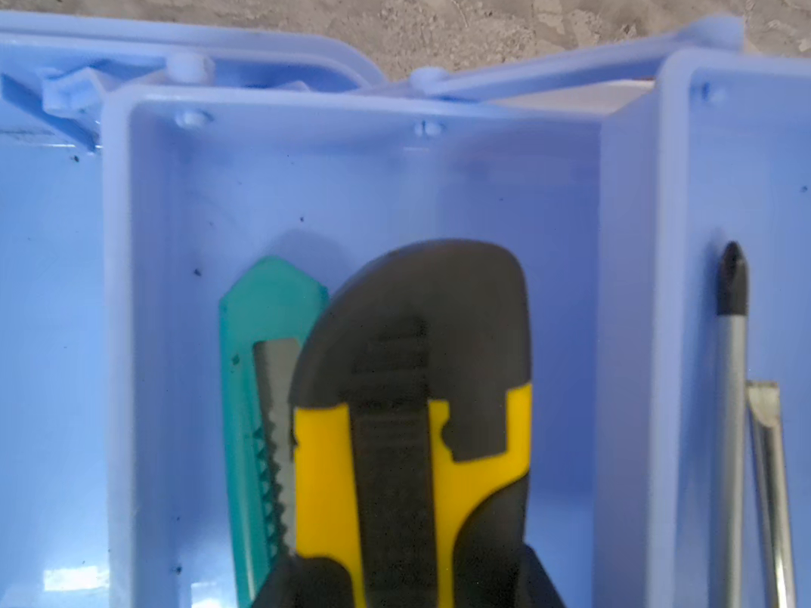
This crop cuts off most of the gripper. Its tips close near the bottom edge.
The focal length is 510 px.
> How far left or right should I steer the arm to line up with the teal utility knife at (250, 396)? Use cm.
About 2.7 cm to the left, I think.
> How far left or right should I steer the arm to line up with the yellow-and-black utility knife at (405, 434)? Use cm.
About 0.3 cm to the right, I think.
> How much more must the gripper move forward for its fingers to be level with the teal utility knife at (250, 396)? Use cm.
Close to 2.3 cm.
> up or down, end-effector frame, gripper line to the teal utility knife at (250, 396), how far
Use cm.
2.2 cm up.
